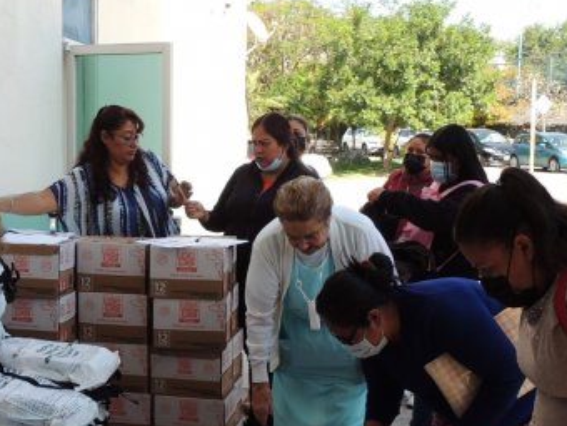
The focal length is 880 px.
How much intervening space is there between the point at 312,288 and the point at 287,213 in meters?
0.38

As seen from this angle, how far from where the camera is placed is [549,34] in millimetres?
65433

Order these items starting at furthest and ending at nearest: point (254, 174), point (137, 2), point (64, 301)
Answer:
1. point (137, 2)
2. point (254, 174)
3. point (64, 301)

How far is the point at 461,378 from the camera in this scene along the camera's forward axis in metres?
2.83

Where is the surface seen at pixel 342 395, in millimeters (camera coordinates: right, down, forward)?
(238, 741, 3573)

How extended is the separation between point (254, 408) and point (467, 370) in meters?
1.19

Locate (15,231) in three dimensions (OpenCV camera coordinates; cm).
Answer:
(-140, 9, 451)

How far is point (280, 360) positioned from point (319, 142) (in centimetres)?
3715

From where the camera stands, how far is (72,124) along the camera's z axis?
8.01 meters

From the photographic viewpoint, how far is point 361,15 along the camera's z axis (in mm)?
28553

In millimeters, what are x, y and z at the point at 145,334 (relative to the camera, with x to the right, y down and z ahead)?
(-695, 614, 4363)

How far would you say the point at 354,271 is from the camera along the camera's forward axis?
284cm

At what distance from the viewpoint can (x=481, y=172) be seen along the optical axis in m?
4.89

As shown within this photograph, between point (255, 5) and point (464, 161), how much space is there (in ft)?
128

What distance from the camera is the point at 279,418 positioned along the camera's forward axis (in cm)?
369

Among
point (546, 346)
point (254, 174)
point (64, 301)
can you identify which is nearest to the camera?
point (546, 346)

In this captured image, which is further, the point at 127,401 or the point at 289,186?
the point at 127,401

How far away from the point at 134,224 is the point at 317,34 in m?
31.7

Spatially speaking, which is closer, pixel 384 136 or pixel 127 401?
pixel 127 401

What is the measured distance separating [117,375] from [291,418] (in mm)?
957

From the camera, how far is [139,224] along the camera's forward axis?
468cm

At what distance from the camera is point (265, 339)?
357 centimetres

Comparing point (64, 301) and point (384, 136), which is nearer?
point (64, 301)
